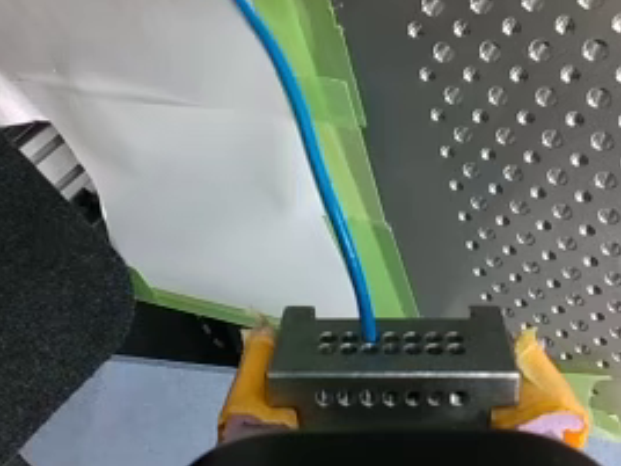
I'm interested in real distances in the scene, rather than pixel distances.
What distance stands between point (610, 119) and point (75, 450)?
61.1 cm

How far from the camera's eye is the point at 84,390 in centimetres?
63.4

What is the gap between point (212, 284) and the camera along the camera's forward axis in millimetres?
548

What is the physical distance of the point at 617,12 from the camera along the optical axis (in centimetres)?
23.1

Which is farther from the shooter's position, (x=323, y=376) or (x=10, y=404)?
(x=10, y=404)

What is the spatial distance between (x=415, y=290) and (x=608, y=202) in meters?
0.14

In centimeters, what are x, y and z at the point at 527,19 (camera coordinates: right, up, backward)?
(7.9, 7.7, -25.0)

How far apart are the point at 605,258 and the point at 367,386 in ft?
0.75

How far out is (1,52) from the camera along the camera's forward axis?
508 mm

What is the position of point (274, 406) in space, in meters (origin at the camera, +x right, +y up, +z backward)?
(-0.006, -0.031, -0.124)

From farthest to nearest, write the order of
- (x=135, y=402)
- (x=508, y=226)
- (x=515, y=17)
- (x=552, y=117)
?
1. (x=135, y=402)
2. (x=508, y=226)
3. (x=552, y=117)
4. (x=515, y=17)

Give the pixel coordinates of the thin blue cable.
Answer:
(313,158)

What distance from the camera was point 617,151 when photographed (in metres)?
0.27

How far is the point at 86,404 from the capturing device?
0.65m

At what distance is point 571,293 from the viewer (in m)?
0.34

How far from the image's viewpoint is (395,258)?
1.298ft

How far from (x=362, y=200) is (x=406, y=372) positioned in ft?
0.84

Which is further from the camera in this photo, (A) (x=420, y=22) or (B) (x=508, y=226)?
(B) (x=508, y=226)
